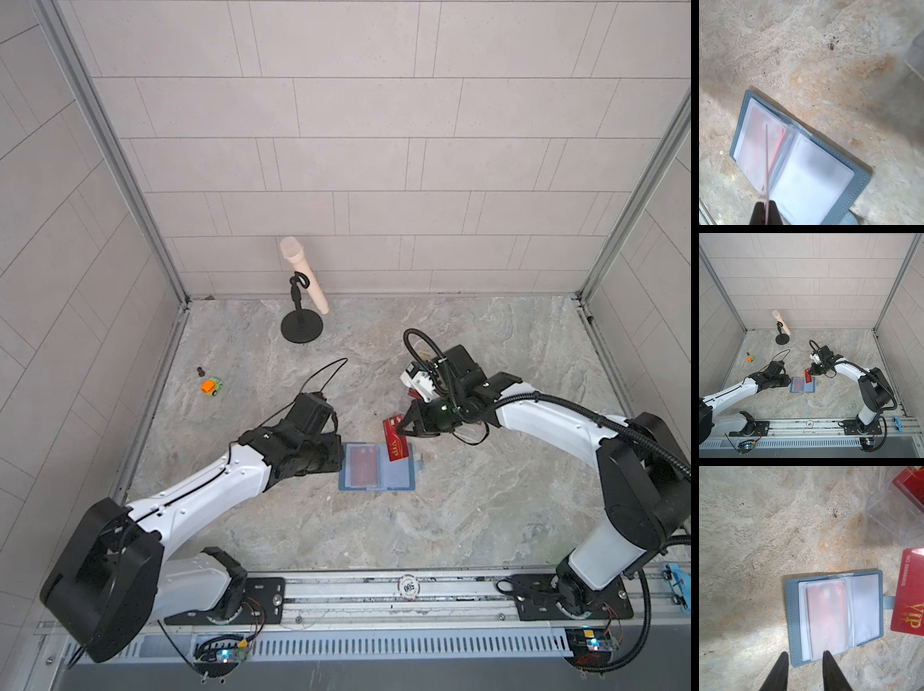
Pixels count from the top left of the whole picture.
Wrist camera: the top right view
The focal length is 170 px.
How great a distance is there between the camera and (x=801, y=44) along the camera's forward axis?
17.8 cm

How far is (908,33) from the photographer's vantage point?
0.145 meters

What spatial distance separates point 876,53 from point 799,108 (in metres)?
0.080

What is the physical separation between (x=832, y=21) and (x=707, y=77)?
210 mm

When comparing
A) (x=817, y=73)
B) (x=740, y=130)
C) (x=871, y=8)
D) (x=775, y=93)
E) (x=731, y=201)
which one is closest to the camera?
(x=871, y=8)

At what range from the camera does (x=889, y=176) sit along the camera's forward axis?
0.514 ft

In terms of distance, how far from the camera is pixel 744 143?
209 millimetres

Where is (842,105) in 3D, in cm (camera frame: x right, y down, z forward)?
(2.6, -0.5, 16.7)

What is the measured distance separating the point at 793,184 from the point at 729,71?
172mm

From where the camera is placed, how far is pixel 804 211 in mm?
185

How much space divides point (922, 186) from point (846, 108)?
0.074m

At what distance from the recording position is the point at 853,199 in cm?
16.3

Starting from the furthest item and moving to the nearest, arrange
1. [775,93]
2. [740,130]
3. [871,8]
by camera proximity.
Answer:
[740,130] > [775,93] > [871,8]

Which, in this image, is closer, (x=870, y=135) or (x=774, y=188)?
(x=870, y=135)

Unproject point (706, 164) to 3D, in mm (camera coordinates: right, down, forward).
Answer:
(-191, 91, 270)

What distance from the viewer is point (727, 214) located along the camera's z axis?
25.3 cm

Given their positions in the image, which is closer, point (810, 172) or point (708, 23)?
point (810, 172)

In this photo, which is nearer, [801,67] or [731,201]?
[801,67]

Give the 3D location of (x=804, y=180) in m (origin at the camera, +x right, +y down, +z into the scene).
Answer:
(-0.009, 0.067, 0.181)

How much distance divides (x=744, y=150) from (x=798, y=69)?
0.120 meters

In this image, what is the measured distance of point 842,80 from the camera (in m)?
0.165

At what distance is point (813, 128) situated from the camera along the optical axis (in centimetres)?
18.1

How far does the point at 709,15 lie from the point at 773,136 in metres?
0.214
